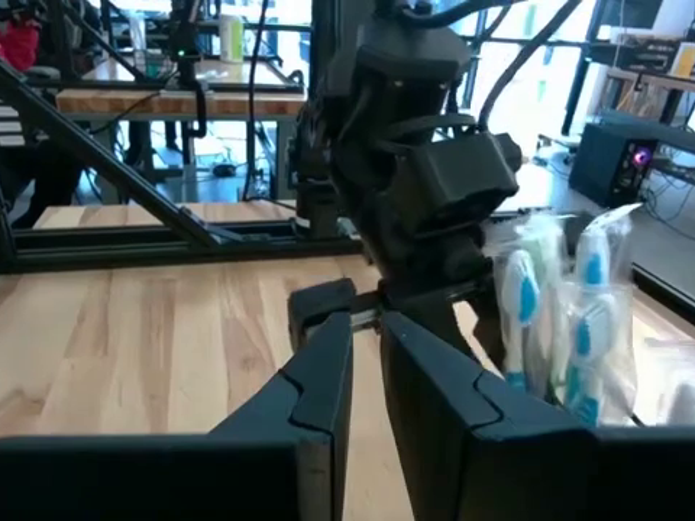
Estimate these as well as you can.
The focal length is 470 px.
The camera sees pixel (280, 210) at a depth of sixty-six centimetres.
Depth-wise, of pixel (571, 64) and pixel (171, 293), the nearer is pixel (171, 293).
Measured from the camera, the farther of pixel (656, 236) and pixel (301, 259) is pixel (656, 236).
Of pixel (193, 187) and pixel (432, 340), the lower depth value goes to pixel (432, 340).
